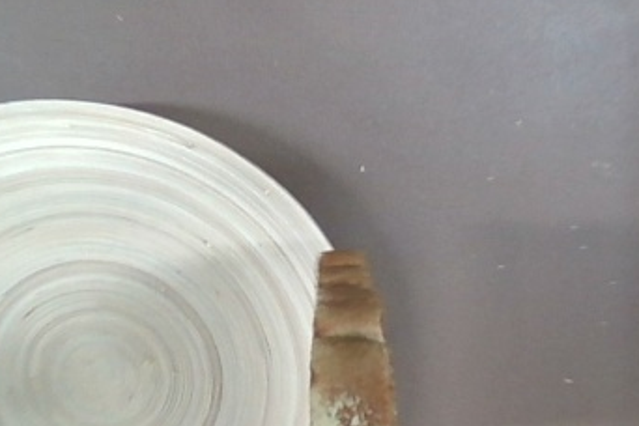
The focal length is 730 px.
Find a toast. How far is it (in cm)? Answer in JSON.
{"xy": [352, 393], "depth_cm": 14.9}
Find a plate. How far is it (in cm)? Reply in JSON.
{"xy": [60, 361], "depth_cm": 39.1}
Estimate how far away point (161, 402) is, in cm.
40.0
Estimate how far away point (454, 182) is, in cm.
40.1
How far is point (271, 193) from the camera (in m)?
0.356
